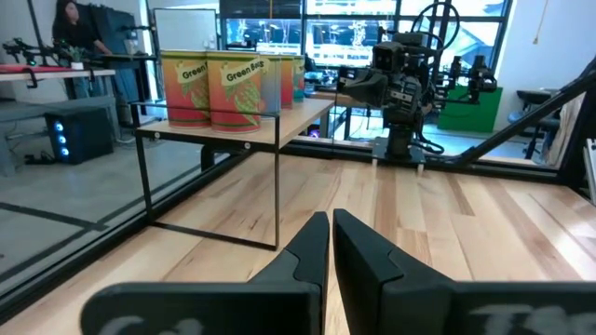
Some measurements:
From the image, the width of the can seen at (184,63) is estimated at 5 cm.
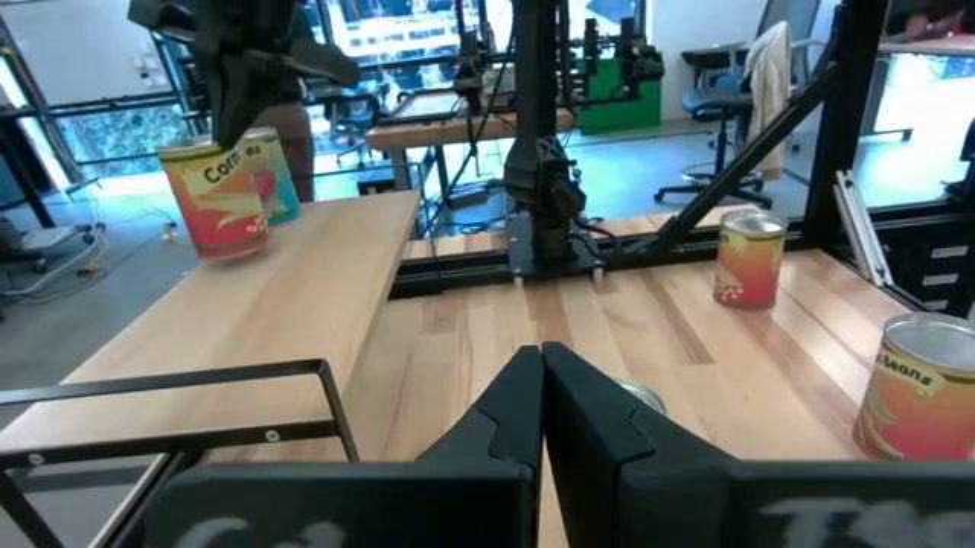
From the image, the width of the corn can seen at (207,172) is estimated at 6 cm.
